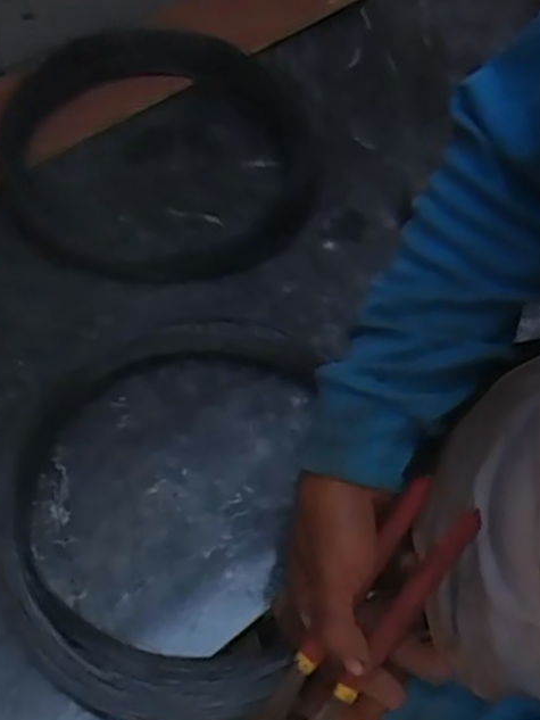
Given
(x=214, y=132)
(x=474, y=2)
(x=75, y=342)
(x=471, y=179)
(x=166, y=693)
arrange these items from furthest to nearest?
(x=474, y=2), (x=214, y=132), (x=75, y=342), (x=166, y=693), (x=471, y=179)

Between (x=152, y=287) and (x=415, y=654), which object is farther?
(x=152, y=287)

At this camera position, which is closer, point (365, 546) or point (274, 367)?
point (365, 546)

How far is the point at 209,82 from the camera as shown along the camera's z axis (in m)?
0.806

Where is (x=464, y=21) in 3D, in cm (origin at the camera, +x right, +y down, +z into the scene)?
(23.3, -40.6, 93.3)

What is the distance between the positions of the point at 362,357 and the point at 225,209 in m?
0.345

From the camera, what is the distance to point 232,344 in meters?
0.637

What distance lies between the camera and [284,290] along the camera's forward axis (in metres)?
0.684

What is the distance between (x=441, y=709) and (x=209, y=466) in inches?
9.22

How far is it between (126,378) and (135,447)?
0.059 meters

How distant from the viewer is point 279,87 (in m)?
0.815

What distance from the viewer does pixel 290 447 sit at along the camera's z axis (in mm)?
585

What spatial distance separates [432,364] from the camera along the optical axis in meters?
0.431

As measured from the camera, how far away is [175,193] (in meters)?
0.739

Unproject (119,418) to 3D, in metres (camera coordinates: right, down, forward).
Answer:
(-0.117, 0.045, 0.600)

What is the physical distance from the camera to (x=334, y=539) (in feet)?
1.397

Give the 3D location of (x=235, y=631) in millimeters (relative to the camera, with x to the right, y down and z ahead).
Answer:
(-23, 181, 512)

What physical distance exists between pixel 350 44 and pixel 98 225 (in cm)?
38.2

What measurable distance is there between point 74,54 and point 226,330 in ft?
1.080

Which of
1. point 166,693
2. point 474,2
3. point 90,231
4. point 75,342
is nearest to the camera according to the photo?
point 166,693

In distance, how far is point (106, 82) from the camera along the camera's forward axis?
2.543ft

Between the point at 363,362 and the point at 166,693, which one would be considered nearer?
the point at 363,362

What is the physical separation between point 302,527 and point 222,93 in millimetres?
524
